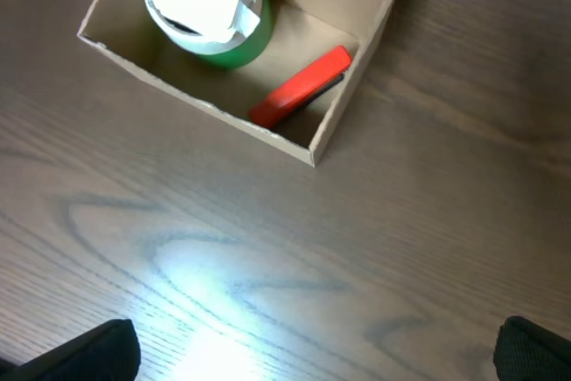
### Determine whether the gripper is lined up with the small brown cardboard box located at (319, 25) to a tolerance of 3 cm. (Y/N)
N

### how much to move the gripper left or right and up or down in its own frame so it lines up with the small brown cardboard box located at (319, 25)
0.3 cm right, 8.1 cm up

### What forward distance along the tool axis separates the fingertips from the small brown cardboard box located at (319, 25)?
33.1 cm

